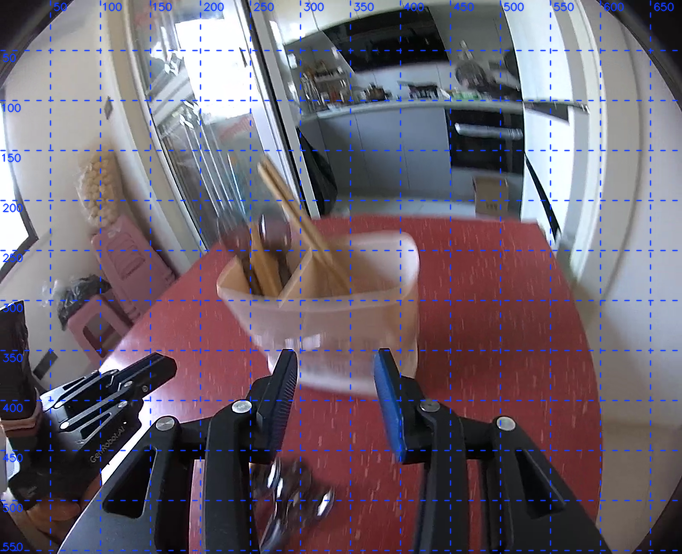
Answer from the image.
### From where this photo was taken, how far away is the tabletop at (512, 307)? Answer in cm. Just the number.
27.2

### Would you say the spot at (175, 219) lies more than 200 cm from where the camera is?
No.

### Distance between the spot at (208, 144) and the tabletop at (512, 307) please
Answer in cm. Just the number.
89.0

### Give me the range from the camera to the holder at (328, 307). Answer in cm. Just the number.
16.3

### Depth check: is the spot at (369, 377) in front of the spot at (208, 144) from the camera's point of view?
Yes.

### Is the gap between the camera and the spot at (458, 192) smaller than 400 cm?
Yes.

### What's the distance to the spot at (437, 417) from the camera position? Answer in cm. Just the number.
6.9

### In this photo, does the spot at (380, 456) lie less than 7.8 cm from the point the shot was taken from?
No.

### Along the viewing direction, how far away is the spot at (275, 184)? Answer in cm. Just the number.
21.8

